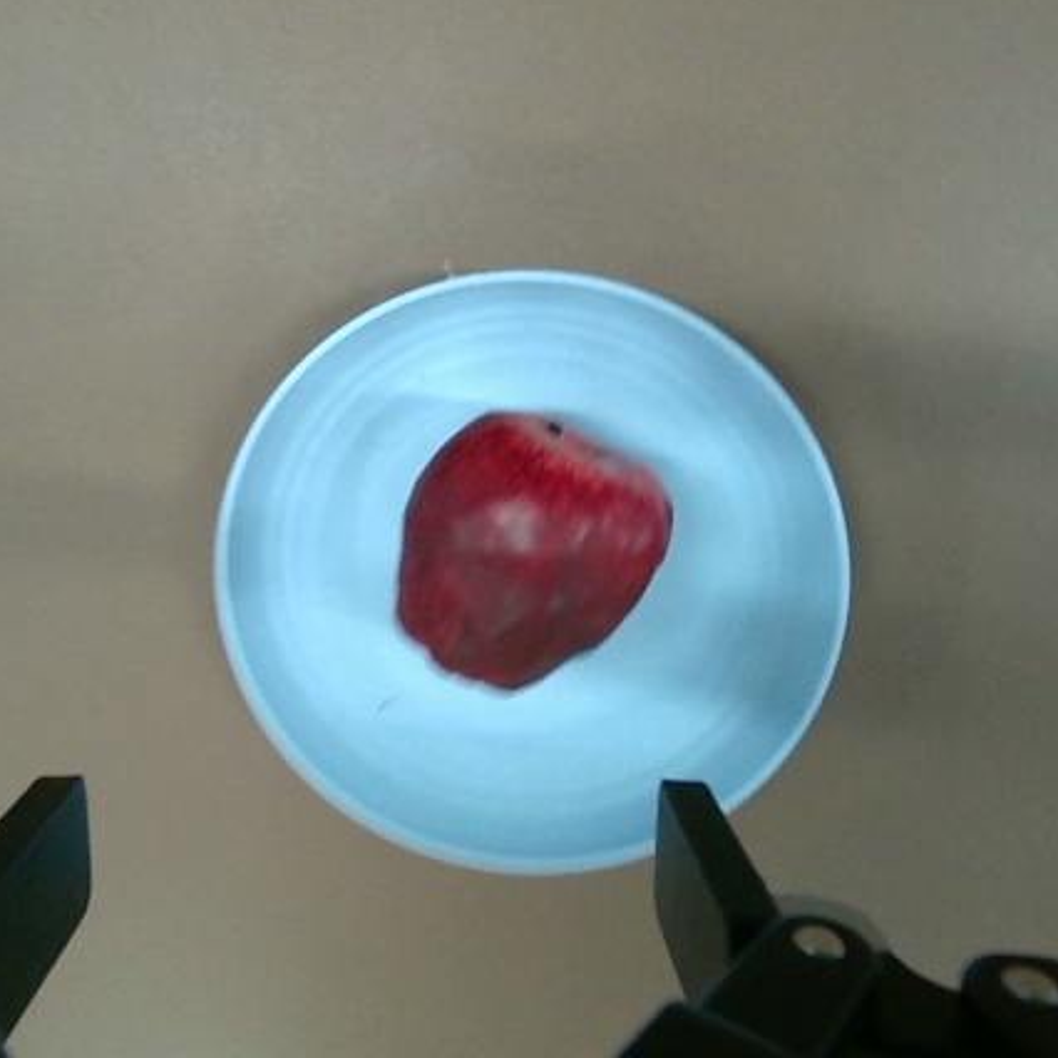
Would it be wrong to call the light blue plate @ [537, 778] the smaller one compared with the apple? yes
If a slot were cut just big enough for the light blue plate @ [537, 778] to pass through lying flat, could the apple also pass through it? yes
